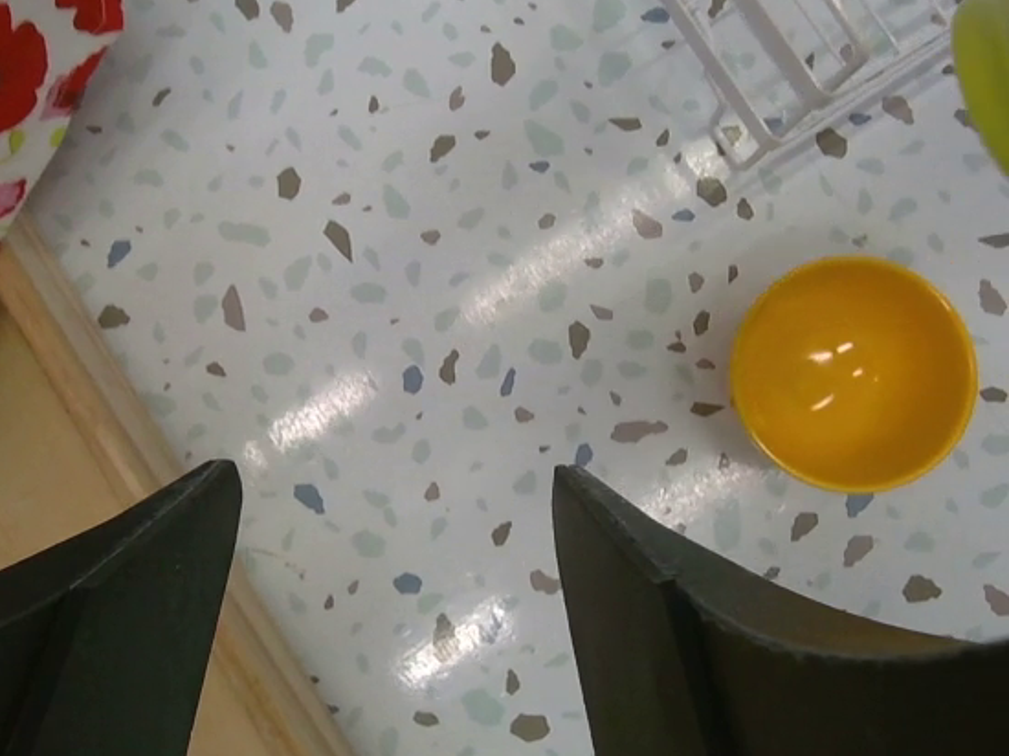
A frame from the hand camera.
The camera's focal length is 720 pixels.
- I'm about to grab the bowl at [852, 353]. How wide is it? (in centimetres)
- 11.0 cm or so.
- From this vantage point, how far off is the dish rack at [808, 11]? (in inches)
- Roughly 15.7 in from the viewpoint.
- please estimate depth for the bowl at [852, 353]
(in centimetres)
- The bowl at [852, 353] sits about 36.9 cm away.
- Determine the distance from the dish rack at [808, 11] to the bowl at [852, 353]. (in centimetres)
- Just about 19.5 cm.
